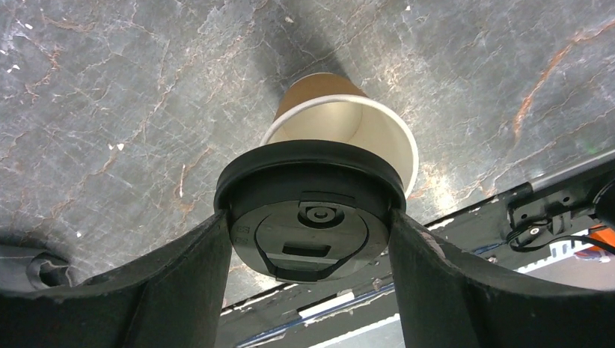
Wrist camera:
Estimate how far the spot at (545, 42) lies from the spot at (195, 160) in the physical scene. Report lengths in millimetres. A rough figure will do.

280

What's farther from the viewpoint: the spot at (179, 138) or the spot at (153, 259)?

spot at (179, 138)

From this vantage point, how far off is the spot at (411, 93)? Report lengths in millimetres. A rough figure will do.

246

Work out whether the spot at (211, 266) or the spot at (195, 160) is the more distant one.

spot at (195, 160)

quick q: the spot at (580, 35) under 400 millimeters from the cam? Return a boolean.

true

